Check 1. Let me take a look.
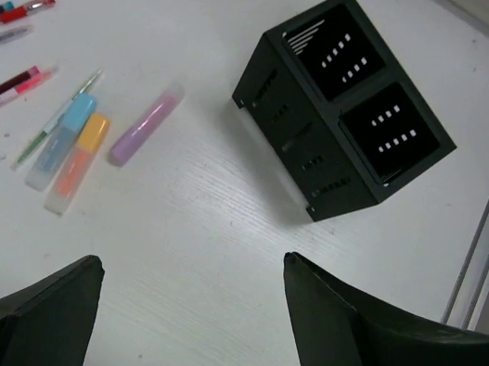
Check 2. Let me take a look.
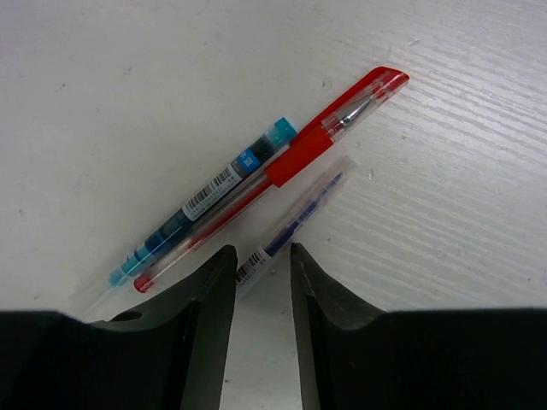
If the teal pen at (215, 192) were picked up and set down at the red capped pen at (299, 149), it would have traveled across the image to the right.
